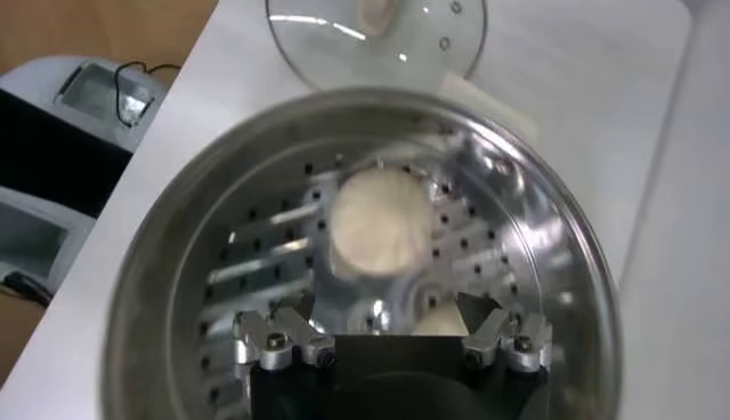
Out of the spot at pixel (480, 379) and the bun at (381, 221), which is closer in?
spot at pixel (480, 379)
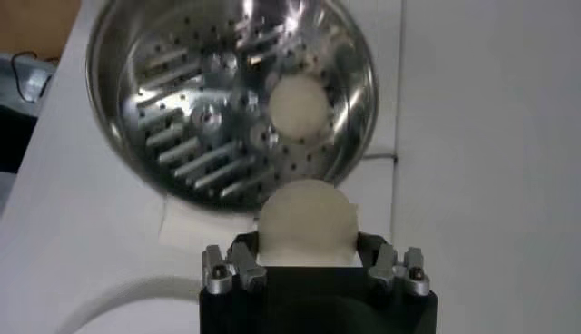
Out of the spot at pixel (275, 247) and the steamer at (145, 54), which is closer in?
spot at pixel (275, 247)
